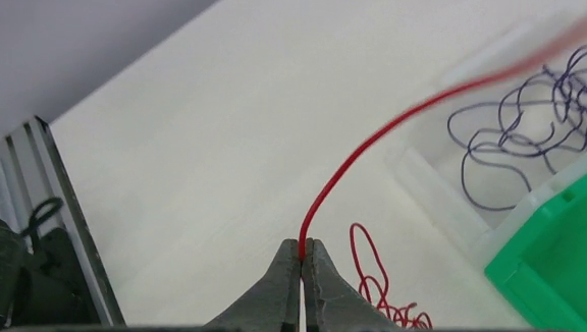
Q: By how much does the camera's distance to the surface at (379, 114) exceed its distance to the surface at (583, 166) in cm? A rough figure will do. Use a full sentence.
A: Along the optical axis, the surface at (379, 114) is offset behind the surface at (583, 166) by 17 cm.
Q: By how much does the camera's distance to the surface at (375, 261) exceed its distance to the surface at (533, 242) in cm? A rough figure will do. Use a full sentence.
A: Along the optical axis, the surface at (375, 261) is offset behind the surface at (533, 242) by 9 cm.
Q: By how much does the camera's distance to the surface at (303, 91) exceed its distance to the surface at (516, 171) in cm? A rough figure will do. Use a full sentence.
A: Along the optical axis, the surface at (303, 91) is offset behind the surface at (516, 171) by 13 cm.
Q: What's the spatial distance between the surface at (379, 114) and the surface at (516, 171) in cm? A rough figure will do. Use a full sentence.
A: As the crow flies, the surface at (379, 114) to the surface at (516, 171) is 14 cm.
Q: How far away does the surface at (316, 92) sit from the point where this was shot in cm? A rough figure will do. Use a full sentence.
A: The image puts the surface at (316, 92) at a depth of 47 cm.
Q: If you measured straight from the surface at (533, 242) to the surface at (303, 91) with a ruler, what would you get in cm? A rough figure will do. Use a full sentence.
A: In the real scene, the surface at (533, 242) and the surface at (303, 91) are separated by 28 cm, point to point.
